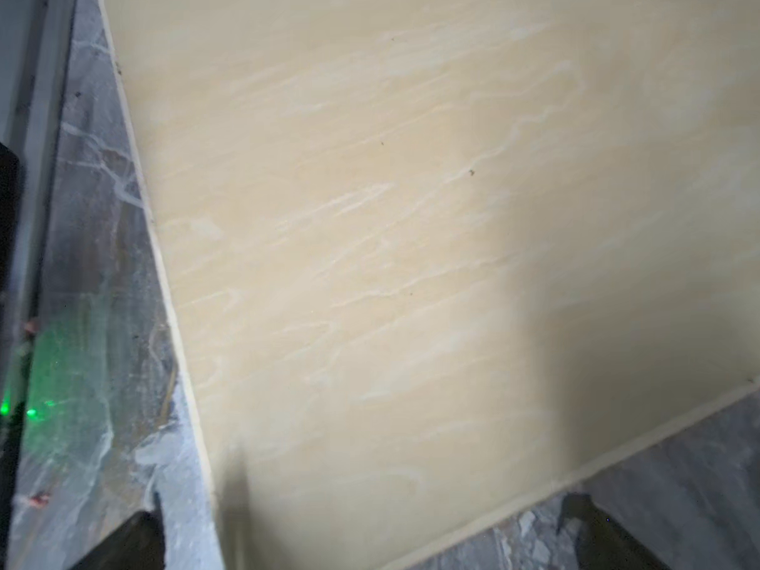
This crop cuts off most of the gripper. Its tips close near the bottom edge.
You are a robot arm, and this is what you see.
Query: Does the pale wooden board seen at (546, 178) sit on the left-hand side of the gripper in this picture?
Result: No
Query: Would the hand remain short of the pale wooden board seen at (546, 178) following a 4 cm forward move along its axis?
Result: Yes
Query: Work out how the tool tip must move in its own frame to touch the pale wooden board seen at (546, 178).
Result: 6.1 cm right, 5.7 cm up and 8.7 cm forward
